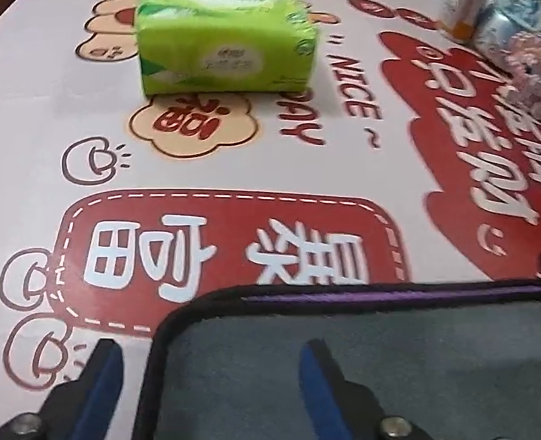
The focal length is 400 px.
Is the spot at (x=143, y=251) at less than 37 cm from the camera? Yes.
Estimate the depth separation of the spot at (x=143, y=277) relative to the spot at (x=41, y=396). 4.8 cm.
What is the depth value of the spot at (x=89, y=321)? 18.6 cm.
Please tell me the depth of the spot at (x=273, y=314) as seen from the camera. 19.5 cm.
